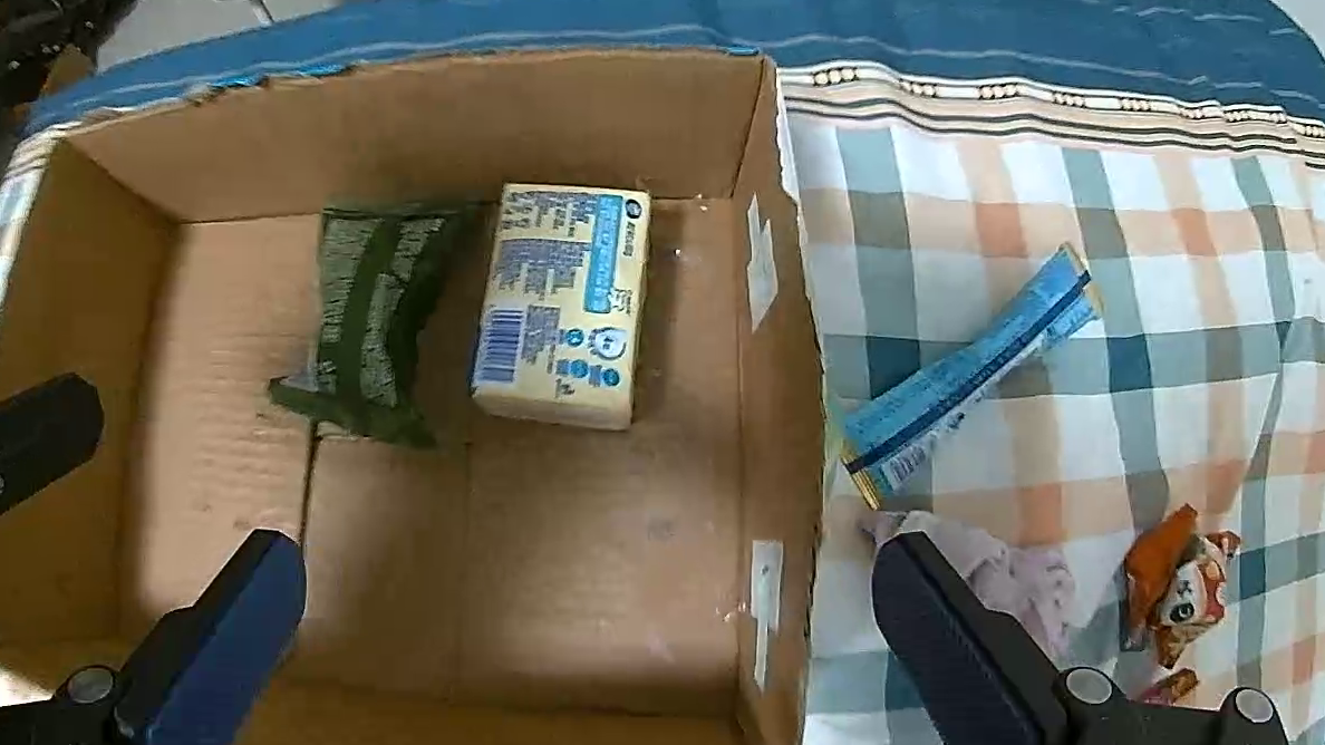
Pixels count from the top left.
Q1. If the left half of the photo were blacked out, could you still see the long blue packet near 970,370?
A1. yes

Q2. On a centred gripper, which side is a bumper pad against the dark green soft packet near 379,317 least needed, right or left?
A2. right

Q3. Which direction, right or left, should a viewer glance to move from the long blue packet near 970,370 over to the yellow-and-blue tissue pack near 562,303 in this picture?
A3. left

